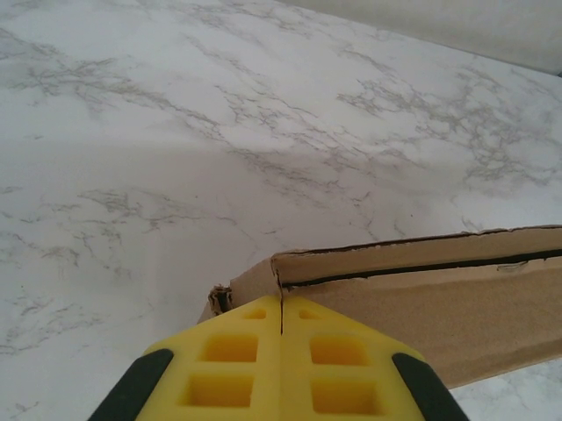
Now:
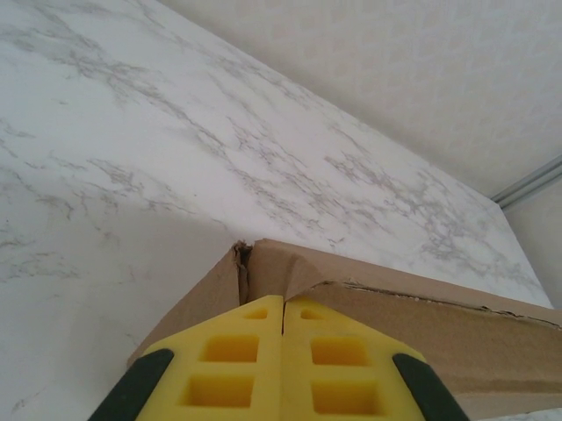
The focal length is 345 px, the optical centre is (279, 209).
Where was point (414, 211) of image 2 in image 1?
[454, 129]
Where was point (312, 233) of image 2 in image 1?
[332, 198]
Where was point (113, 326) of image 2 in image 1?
hidden
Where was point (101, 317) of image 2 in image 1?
[130, 354]
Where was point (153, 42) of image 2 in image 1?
[113, 18]
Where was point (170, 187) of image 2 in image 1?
[169, 196]
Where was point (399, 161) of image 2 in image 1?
[433, 67]
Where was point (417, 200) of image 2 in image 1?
[458, 112]
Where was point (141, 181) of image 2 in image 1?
[138, 200]
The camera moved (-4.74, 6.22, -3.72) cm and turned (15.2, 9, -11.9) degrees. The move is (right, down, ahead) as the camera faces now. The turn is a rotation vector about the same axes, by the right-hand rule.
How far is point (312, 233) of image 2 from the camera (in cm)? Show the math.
Same point in image 1: (332, 198)
Lens distortion: small
With the camera's turn undone = (332, 198) rotated by (-15.2, -9, 11.9) degrees = (270, 296)
Shift in y = 296 - 233 = 63 px
Pixels from centre = 296 - 209 = 87 px
Depth = (focal length * move down - pixels from centre * move ahead) / shift = (345 * 6.22 - 87 * (-3.72)) / 63 = (2145.9 - (-323.64)) / 63 = 2469.54 / 63 = 39.2 cm
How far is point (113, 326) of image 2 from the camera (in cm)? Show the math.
Same point in image 1: hidden, so can't triangulate
Estimated depth ≈ 23.0 cm
